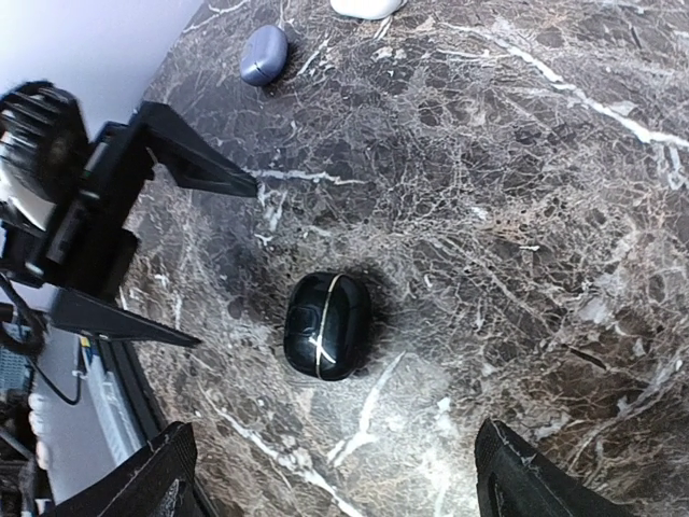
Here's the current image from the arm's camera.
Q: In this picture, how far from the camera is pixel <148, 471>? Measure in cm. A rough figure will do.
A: Approximately 7 centimeters
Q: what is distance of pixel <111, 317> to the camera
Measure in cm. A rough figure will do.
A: Approximately 16 centimeters
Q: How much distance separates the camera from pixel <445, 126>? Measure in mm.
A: Approximately 182 millimeters
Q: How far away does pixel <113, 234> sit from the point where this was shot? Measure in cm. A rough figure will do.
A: Approximately 20 centimeters
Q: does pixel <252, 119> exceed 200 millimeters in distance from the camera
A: Yes
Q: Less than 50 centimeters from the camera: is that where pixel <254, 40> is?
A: Yes
